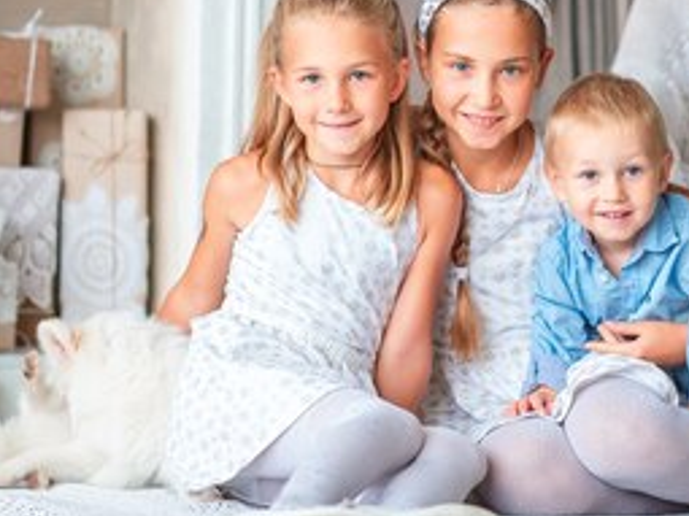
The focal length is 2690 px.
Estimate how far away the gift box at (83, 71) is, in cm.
545.3
